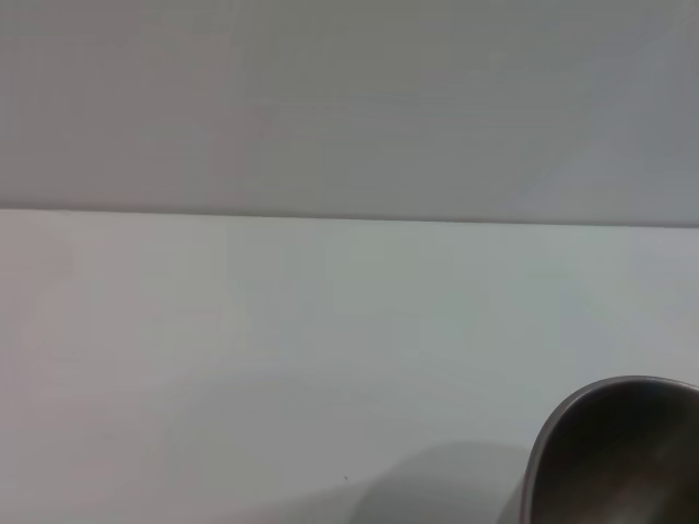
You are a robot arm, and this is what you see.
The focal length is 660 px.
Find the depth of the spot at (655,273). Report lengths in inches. 20.0 in
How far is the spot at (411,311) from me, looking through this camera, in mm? 406 mm
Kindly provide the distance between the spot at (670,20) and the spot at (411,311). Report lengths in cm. 23.7 cm
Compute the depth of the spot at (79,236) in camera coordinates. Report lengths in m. 0.375 m
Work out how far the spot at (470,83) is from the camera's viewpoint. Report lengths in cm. 40.4 cm
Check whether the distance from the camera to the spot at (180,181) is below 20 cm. nope
